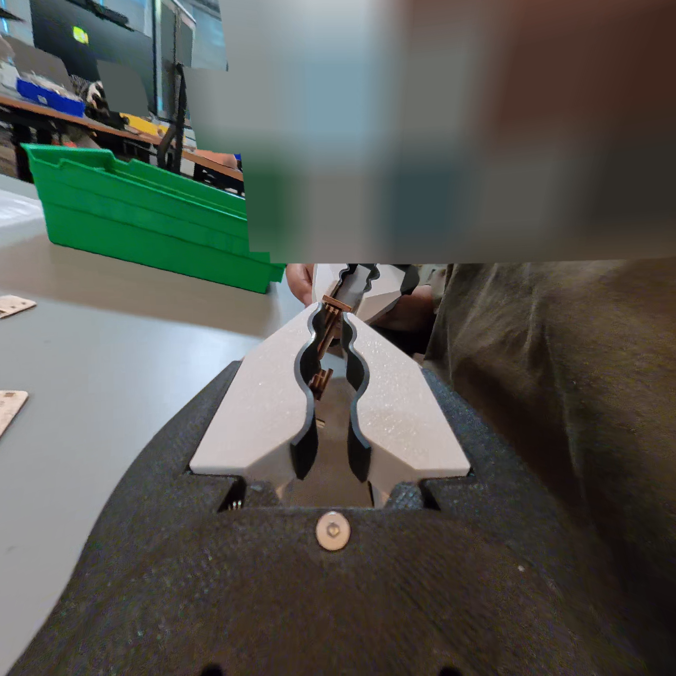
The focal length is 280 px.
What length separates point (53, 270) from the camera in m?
0.303

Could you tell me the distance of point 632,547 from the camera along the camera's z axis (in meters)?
0.118

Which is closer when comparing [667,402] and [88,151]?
[667,402]

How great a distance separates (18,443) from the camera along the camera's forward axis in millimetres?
154

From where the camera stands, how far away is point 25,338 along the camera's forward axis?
214 mm

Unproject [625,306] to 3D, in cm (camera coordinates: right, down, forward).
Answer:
(14.0, -1.6, 13.8)

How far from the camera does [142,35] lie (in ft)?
13.879

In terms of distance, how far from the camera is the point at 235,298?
399mm

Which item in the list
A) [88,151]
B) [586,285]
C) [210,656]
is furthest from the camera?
[88,151]

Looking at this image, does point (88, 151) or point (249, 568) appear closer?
point (249, 568)

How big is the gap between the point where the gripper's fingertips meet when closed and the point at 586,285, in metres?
0.138

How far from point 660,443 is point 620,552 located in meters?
0.051

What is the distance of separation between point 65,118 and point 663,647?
10.385 ft

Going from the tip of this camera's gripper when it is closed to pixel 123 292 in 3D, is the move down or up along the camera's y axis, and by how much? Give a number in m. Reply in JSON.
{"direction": "up", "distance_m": 0.035}

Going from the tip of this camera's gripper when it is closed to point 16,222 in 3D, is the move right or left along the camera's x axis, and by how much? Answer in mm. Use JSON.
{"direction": "left", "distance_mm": 410}

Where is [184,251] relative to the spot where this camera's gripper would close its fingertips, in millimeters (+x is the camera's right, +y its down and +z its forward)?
(-209, -103, 233)

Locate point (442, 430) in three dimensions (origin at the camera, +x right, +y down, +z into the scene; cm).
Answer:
(2.7, 2.4, 7.3)

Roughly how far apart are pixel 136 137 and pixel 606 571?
3879mm

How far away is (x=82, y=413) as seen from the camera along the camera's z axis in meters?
0.181

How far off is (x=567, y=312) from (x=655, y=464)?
0.265ft

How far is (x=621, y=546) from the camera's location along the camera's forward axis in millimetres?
121

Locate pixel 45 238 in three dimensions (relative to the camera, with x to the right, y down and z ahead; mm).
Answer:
(-365, -124, 354)

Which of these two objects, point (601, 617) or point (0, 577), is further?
point (0, 577)

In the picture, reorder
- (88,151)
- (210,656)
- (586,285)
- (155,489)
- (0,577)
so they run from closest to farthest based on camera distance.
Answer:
1. (210,656)
2. (155,489)
3. (0,577)
4. (586,285)
5. (88,151)

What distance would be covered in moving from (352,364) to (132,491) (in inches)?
2.73

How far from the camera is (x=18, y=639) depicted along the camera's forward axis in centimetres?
10.2
